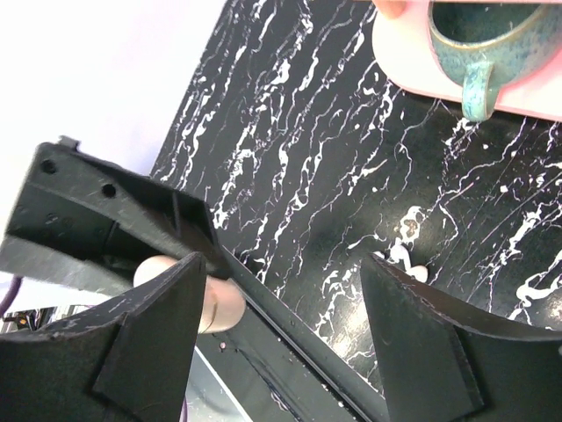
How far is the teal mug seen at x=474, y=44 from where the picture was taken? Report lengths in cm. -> 26.8
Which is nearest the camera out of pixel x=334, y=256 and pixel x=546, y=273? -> pixel x=546, y=273
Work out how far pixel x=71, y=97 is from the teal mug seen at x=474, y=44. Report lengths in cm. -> 64.3
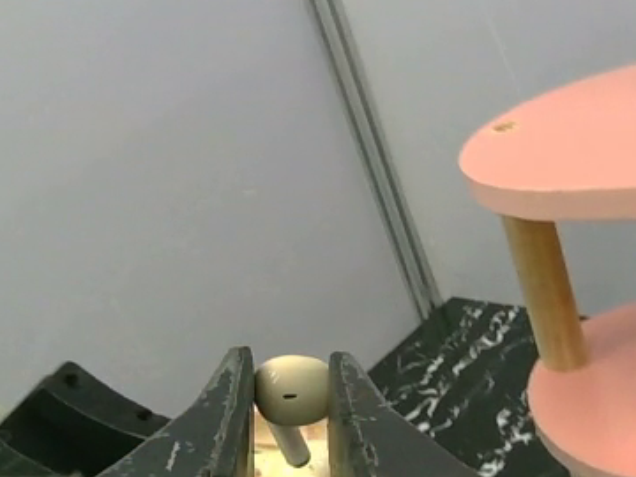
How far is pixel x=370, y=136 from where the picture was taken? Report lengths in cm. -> 90.7
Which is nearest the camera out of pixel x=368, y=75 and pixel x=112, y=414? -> pixel x=112, y=414
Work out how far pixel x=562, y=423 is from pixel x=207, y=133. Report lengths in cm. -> 51.2
